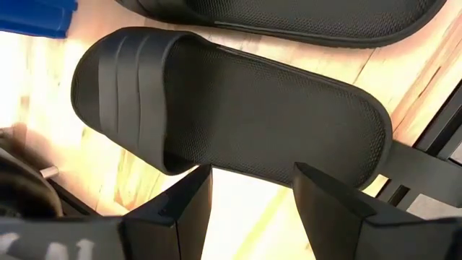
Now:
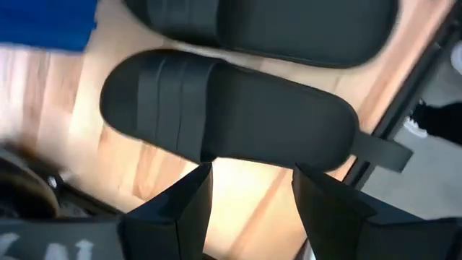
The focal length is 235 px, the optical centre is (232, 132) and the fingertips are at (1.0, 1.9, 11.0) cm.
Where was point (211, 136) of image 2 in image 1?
[187, 138]
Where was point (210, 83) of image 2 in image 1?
[172, 64]
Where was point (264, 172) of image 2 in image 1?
[262, 188]
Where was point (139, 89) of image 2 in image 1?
[99, 75]
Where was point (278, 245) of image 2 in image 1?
out of view
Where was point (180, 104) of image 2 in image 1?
[138, 92]
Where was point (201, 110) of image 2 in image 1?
[159, 98]
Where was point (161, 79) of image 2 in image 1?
[118, 61]
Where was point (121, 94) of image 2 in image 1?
[89, 84]
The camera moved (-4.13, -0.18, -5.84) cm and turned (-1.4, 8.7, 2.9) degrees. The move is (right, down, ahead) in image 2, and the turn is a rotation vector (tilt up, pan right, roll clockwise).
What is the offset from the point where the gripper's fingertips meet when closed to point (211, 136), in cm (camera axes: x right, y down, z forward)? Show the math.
In image 1: (187, 138)
Lens distortion: small
With the camera's turn undone = (187, 138) rotated by (1.4, -8.7, -2.9) degrees = (149, 136)
Shift in x = 149 - 211 = -62 px
Pixels from centre = 149 - 232 = -83 px
Depth = (focal length · move right - pixels from centre · move ahead) / shift = (235 · (-4.13) - (-83) · (-5.84)) / (-62) = (-970.55 - 484.72) / (-62) = -1455.27 / (-62) = 23.5 cm
Right of the camera = (x - centre x) · depth / focal length = (211 - 232) · 23.5 / 235 = -2.1 cm
Down from the camera = (y - centre y) · depth / focal length = (136 - 132) · 23.5 / 235 = 0.4 cm
From the fingertips = (right, down, depth) - fingertips = (-2.1, 0.4, 23.5) - (1.0, 1.9, 11.0) = (-3.1, -1.5, 12.5) cm
Between the fingers? no
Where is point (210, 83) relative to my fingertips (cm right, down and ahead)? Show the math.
In image 1: (172, 64)
Lens distortion: small
With the camera's turn undone = (172, 64) rotated by (1.4, -8.7, -2.9) degrees = (128, 58)
Shift in x = 128 - 210 = -82 px
Pixels from centre = 128 - 232 = -104 px
Depth = (focal length · move right - pixels from centre · move ahead) / shift = (235 · (-4.13) - (-104) · (-5.84)) / (-82) = (-970.55 - 607.36) / (-82) = -1577.91 / (-82) = 19.2 cm
Right of the camera = (x - centre x) · depth / focal length = (210 - 232) · 19.2 / 235 = -1.8 cm
Down from the camera = (y - centre y) · depth / focal length = (83 - 132) · 19.2 / 235 = -4.0 cm
From the fingertips = (right, down, depth) - fingertips = (-1.8, -4.0, 19.2) - (1.0, 1.9, 11.0) = (-2.8, -5.9, 8.2) cm
Between the fingers? no
